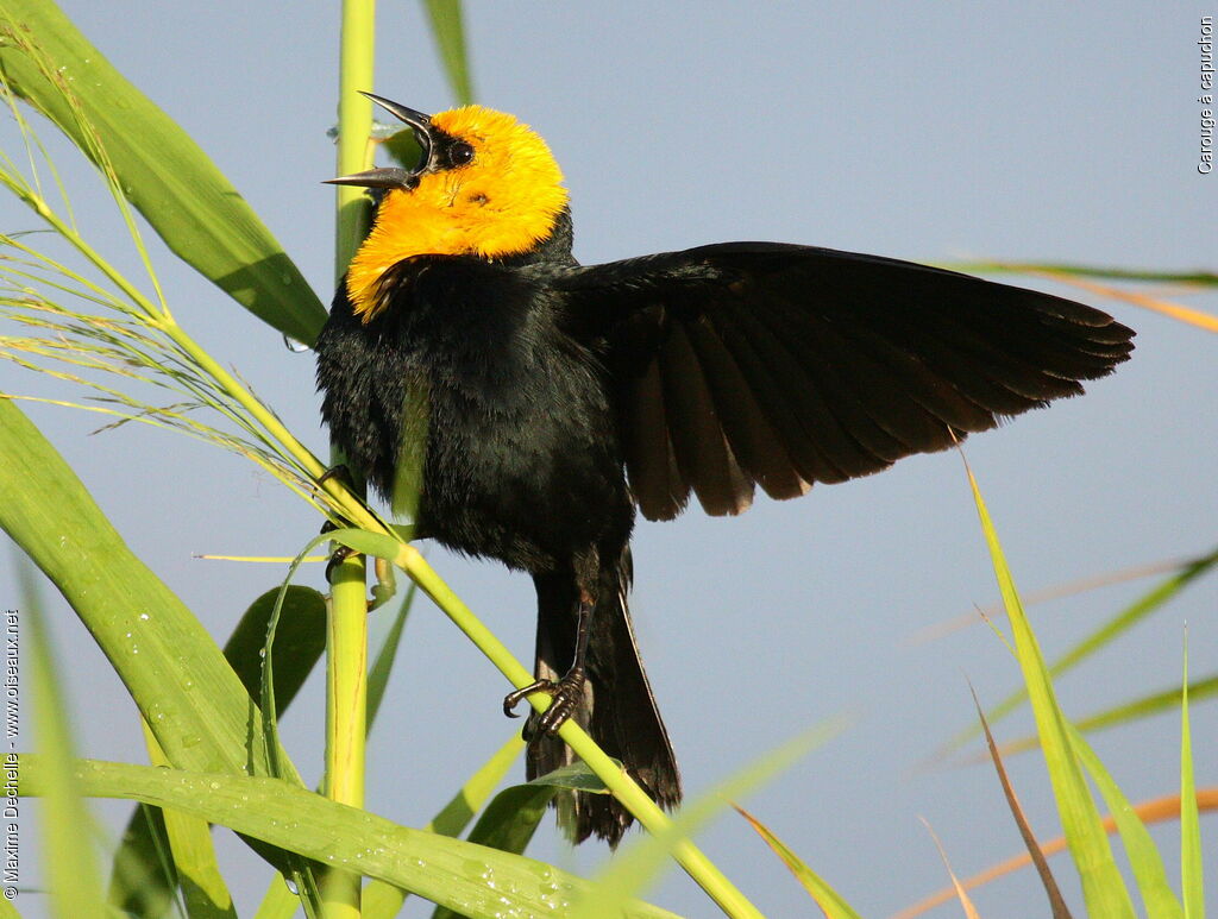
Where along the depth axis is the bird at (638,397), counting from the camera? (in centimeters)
about 30.5 cm
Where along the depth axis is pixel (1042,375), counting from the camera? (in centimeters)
about 25.4 cm
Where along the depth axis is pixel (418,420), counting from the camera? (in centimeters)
about 27.3 cm
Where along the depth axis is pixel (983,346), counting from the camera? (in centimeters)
about 25.8 cm
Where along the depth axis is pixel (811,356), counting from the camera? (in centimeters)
about 28.1 cm
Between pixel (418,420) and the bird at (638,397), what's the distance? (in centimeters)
about 4.8 cm
